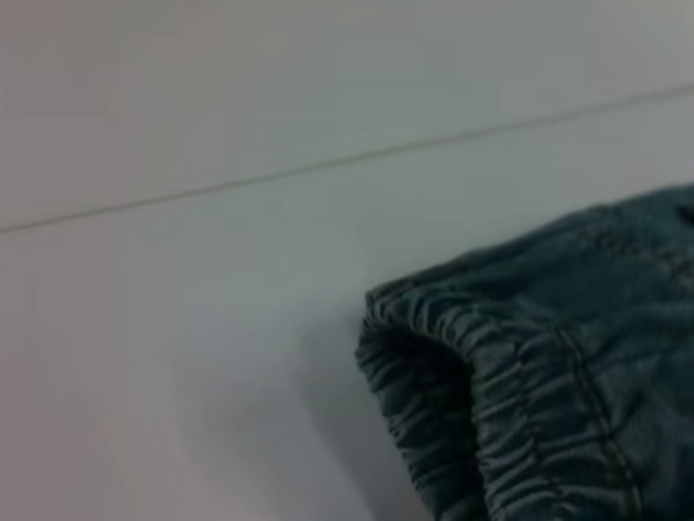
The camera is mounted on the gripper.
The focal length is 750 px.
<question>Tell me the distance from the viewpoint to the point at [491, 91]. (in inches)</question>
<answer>Somewhere near 16.9 inches.</answer>
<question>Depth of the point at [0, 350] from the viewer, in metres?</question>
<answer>I'd say 0.288 metres.</answer>
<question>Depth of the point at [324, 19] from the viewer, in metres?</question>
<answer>Approximately 0.477 metres.</answer>
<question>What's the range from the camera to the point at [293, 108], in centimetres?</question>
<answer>Around 40.7 centimetres.</answer>
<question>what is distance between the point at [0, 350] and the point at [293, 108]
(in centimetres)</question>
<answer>Estimated: 19.5 centimetres.</answer>
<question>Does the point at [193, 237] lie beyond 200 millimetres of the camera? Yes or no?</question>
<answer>yes</answer>
